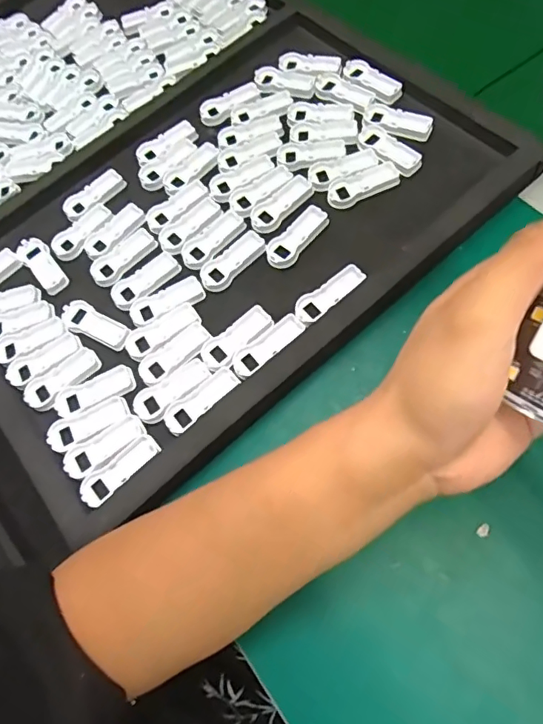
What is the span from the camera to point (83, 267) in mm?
402

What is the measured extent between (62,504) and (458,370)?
0.254m

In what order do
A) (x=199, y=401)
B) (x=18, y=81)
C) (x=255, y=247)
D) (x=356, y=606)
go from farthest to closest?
1. (x=18, y=81)
2. (x=255, y=247)
3. (x=199, y=401)
4. (x=356, y=606)

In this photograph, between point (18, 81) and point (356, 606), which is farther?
point (18, 81)

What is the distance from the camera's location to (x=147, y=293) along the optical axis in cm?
38.1

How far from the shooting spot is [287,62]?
44.7cm

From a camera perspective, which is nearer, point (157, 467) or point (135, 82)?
point (157, 467)

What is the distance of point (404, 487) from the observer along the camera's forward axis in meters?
0.224

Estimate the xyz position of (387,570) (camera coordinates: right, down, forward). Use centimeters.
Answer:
(6.9, 12.3, 30.5)

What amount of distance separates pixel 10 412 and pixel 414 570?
0.278 metres

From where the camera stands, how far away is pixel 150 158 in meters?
0.429

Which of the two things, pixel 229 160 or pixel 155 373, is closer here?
pixel 155 373

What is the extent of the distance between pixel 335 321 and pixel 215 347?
86 mm

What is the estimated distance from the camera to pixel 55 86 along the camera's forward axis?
474 millimetres

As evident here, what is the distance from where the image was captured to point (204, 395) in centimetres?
34.4

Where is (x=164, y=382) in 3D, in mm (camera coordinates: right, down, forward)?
(-74, 14, 353)

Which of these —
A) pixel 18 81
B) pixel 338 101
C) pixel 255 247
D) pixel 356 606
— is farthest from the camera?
pixel 18 81

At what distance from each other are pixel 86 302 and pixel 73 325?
0.020 meters

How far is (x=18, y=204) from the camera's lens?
0.429 metres

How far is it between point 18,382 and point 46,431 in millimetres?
50

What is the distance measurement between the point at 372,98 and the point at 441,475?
33.3 centimetres

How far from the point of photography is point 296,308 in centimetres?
35.6

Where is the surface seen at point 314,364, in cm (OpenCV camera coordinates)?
(2.9, 0.2, 34.5)
